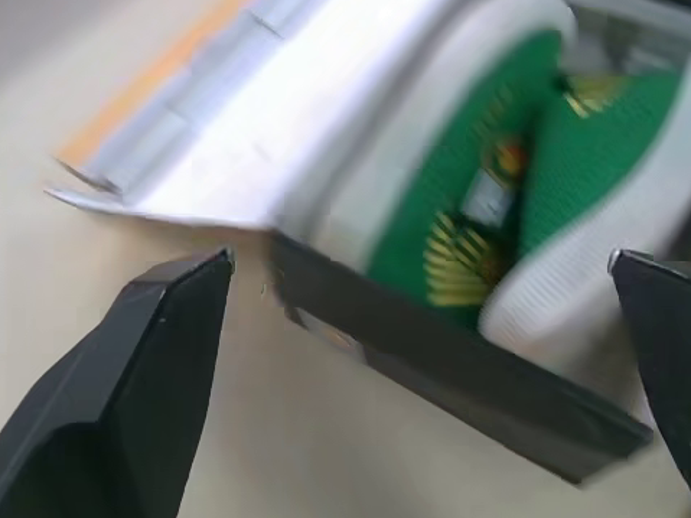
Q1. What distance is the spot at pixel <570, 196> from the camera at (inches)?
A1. 8.1 inches.

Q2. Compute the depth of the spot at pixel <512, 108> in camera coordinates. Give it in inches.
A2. 8.9 inches.

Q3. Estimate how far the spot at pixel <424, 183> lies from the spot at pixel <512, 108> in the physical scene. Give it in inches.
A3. 2.0 inches.

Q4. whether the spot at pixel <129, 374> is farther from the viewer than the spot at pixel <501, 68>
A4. No.

